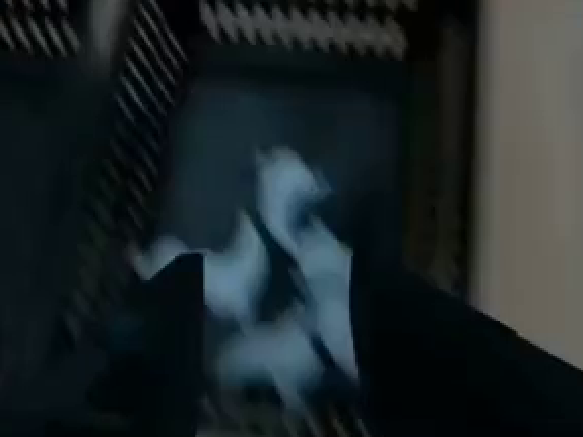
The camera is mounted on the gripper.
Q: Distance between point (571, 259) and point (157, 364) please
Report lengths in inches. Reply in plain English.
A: The straight-line distance between point (571, 259) and point (157, 364) is 7.8 inches.
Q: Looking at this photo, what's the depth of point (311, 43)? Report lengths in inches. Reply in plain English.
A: Point (311, 43) lies at roughly 9.6 inches from the camera.
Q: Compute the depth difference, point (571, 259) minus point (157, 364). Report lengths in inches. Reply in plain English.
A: Depth-wise, point (571, 259) exceeds point (157, 364) by 6.6 inches.
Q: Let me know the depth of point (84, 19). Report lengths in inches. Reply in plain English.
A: Measured from the camera, point (84, 19) is 8.9 inches away.
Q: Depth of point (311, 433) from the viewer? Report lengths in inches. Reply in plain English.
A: The distance from the camera to point (311, 433) is 7.2 inches.
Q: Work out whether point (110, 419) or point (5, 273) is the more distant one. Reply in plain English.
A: As for point (110, 419) and point (5, 273), the farther away is point (5, 273).
